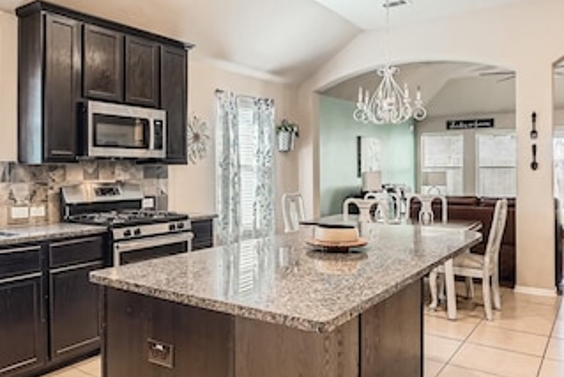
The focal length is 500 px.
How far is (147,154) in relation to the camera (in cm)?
422

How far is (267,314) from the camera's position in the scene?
1400 mm

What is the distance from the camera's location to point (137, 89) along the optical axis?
413 cm

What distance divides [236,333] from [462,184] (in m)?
10.0

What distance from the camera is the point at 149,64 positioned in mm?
4246

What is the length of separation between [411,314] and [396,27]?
4.05 metres

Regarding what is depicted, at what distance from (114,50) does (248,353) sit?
10.3 feet

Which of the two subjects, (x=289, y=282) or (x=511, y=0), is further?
(x=511, y=0)

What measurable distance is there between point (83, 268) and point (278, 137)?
3.73m

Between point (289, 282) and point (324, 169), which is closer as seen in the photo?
point (289, 282)

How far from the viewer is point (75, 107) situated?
3.62 m

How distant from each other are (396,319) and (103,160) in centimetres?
277

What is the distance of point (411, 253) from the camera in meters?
2.40

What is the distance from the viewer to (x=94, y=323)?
11.4 feet

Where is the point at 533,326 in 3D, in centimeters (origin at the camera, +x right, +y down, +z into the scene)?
(206, 114, 435)

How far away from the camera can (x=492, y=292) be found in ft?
16.4

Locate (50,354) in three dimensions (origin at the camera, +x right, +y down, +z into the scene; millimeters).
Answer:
(-1527, 1088, 3146)

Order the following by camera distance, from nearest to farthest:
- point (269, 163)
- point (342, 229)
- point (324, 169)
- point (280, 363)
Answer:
point (280, 363), point (342, 229), point (269, 163), point (324, 169)

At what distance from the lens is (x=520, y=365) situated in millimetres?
3533

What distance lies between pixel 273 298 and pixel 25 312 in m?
2.19

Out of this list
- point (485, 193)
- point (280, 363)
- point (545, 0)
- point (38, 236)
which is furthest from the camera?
point (485, 193)

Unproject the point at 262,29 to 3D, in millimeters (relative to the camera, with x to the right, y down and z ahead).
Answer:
(-231, -1715, 5301)

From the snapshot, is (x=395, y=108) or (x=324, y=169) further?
(x=324, y=169)
